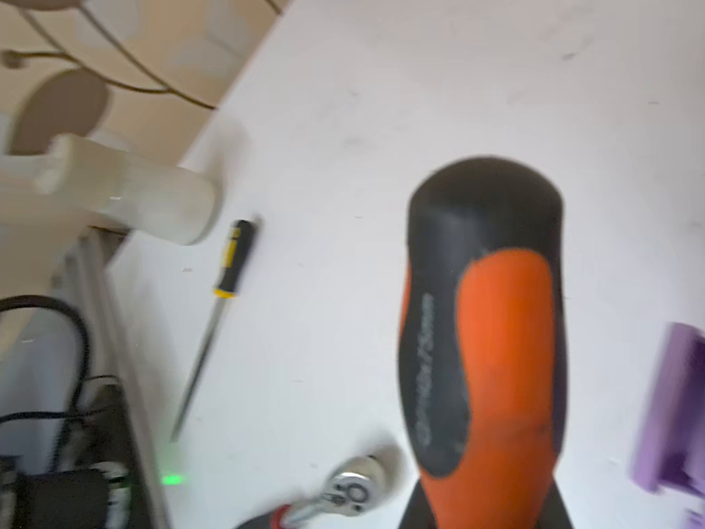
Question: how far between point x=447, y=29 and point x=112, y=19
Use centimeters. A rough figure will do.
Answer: Roughly 36 centimeters in a straight line.

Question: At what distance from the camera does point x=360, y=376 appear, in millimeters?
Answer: About 312 millimeters.

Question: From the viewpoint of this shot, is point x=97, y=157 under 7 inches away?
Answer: no

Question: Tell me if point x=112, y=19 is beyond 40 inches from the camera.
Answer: no

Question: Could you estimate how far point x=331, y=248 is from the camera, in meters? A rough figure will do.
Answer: Around 0.36 meters.

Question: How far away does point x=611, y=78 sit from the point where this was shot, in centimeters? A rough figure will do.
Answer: The camera is 23 centimeters from point x=611, y=78.

